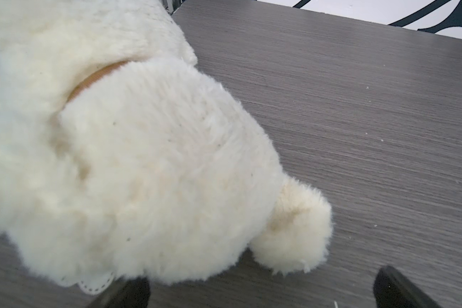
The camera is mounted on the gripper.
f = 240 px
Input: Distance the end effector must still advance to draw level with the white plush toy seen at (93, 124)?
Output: 23 mm
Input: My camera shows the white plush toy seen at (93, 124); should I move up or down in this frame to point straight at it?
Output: Up
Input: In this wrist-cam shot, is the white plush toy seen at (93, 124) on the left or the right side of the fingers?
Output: Left
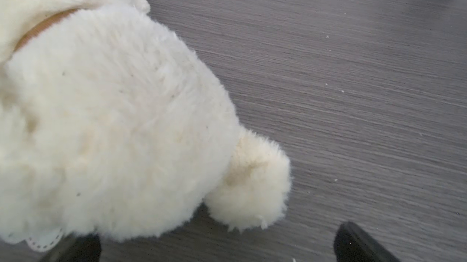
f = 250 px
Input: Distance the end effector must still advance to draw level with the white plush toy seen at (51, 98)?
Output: 13 mm
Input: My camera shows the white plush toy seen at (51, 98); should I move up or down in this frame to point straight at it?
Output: Up
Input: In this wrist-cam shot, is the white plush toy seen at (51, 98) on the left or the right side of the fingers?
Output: Left
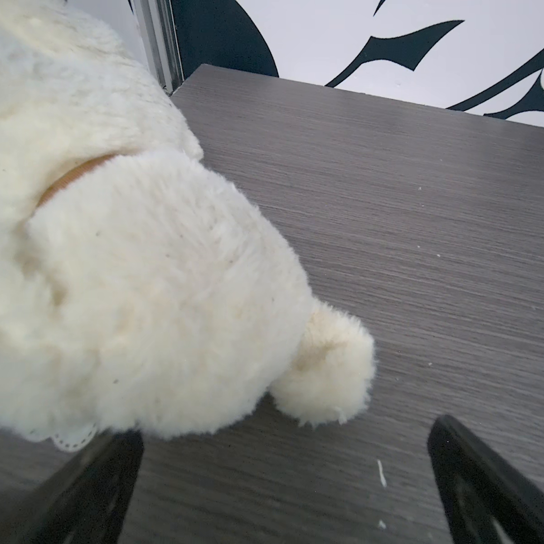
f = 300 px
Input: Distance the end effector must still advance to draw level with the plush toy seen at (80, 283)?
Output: 9 mm
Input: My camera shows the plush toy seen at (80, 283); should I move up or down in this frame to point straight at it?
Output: Up
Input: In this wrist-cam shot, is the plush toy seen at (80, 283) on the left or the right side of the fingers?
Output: Left
